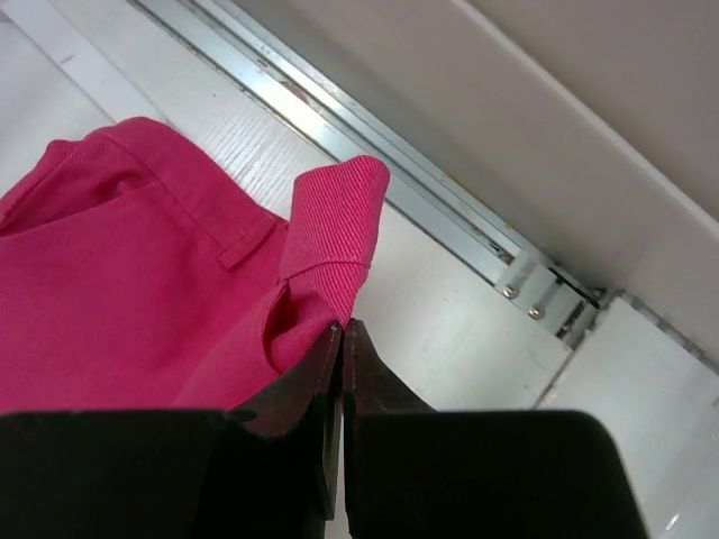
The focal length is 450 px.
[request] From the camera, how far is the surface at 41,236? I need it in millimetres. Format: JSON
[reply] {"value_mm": 317}
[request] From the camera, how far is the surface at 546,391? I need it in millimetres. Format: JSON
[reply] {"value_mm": 369}
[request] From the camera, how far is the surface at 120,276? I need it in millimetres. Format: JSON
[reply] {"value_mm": 325}
